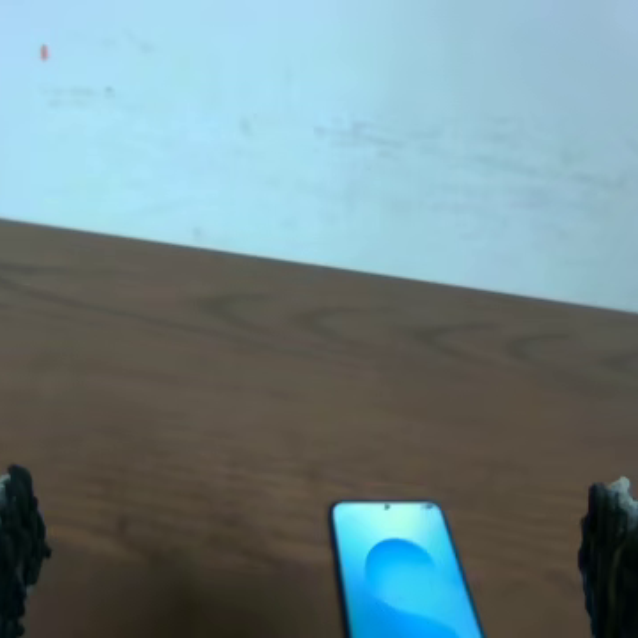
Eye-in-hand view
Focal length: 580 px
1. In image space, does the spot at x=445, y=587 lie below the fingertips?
Yes.
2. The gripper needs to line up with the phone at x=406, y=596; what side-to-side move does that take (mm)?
49 millimeters right.
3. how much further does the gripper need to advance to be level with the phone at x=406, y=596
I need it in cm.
14.8 centimeters.
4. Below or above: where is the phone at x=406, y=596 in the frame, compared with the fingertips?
Below.
